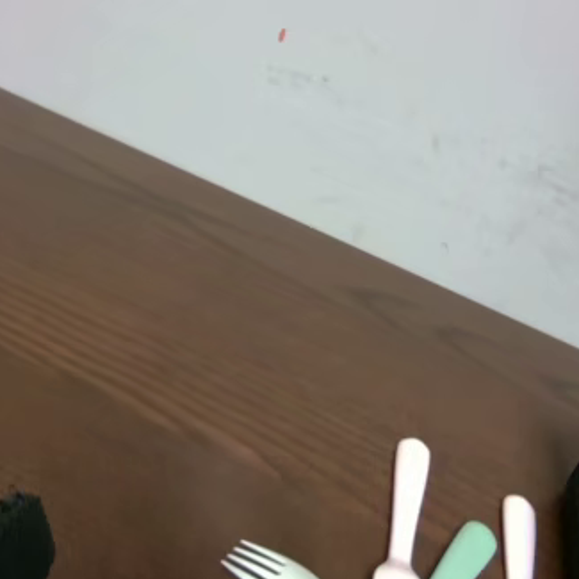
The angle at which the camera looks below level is 29°.
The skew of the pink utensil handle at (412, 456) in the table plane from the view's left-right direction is 76°.
